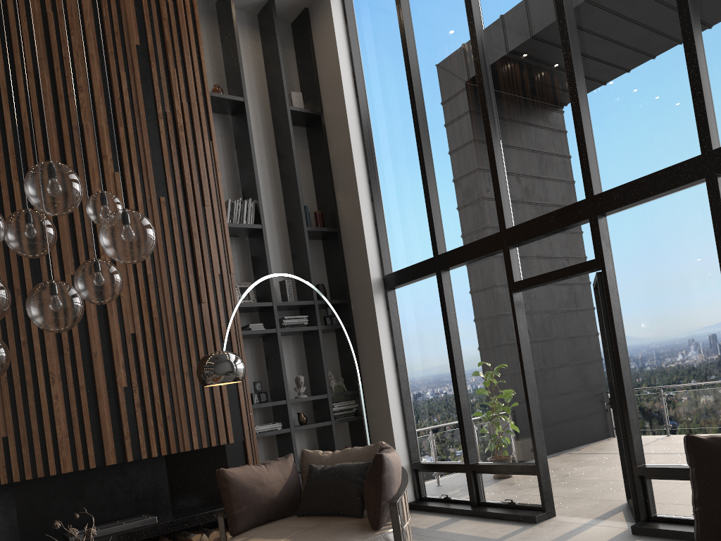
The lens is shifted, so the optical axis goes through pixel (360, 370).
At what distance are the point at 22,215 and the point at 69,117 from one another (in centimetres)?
283

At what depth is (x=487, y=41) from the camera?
541cm

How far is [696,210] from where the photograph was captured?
4.16 meters

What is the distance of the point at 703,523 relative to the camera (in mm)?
2827

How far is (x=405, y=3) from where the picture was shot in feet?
20.1

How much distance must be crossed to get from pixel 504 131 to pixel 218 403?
3.53 meters

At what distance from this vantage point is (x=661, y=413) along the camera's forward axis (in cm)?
448

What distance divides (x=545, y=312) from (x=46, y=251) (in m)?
7.56

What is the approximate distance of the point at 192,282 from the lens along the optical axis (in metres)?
5.72

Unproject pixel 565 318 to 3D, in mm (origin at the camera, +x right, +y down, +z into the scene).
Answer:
(3164, -817, 9533)

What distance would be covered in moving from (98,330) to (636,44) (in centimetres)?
468

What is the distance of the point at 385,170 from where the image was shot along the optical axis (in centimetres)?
668

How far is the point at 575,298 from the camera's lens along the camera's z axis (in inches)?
384

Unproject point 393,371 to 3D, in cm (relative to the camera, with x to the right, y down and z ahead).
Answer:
(35, 1, 667)

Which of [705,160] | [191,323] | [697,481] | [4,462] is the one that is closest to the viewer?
[697,481]

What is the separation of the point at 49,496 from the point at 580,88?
5.42m

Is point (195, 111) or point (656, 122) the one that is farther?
point (195, 111)

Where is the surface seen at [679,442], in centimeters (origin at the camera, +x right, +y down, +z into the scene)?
(228, 51, 440)

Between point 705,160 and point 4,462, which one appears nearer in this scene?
point 705,160

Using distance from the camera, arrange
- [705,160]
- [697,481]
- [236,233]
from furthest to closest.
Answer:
[236,233], [705,160], [697,481]

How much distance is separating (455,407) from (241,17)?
4.97 meters

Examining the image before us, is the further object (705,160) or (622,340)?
(622,340)

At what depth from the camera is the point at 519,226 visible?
520 centimetres
